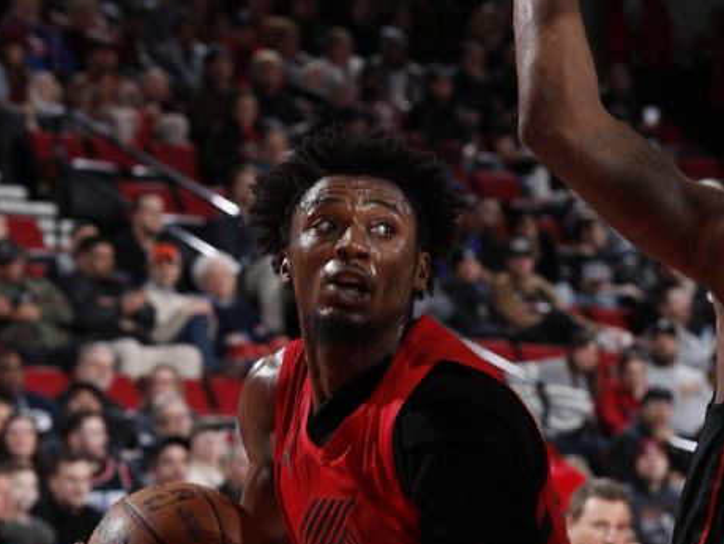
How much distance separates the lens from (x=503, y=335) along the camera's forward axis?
25078 millimetres

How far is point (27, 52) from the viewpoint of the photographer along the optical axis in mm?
26656

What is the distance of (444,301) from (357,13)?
9.32 metres

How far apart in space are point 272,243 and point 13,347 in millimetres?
12260

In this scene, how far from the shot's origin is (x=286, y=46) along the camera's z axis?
30464 millimetres

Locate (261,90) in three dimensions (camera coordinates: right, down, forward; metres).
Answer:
(-0.73, -1.31, 28.40)

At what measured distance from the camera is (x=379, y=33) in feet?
110

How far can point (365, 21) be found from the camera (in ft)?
110

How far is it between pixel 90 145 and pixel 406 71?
586 cm

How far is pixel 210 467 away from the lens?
18239mm

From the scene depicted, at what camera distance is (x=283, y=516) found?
803 cm

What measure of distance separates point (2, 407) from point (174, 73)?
1114 centimetres

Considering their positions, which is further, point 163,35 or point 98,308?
point 163,35

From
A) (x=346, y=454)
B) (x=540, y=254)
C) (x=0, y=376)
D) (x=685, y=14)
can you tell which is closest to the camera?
(x=346, y=454)

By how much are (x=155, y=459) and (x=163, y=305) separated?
4010 mm

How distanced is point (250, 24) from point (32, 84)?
17.3ft

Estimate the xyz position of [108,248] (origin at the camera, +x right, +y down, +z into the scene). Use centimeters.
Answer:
(-141, -13, 2192)

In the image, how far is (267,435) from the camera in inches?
325

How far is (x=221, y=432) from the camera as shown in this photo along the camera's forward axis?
18.5m

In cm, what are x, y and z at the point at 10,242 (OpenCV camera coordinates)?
(-194, -17, 2175)

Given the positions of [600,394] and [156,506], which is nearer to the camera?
[156,506]

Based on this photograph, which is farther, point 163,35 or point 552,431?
point 163,35

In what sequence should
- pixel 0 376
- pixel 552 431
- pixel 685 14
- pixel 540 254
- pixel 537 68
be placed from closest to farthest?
1. pixel 537 68
2. pixel 0 376
3. pixel 552 431
4. pixel 540 254
5. pixel 685 14
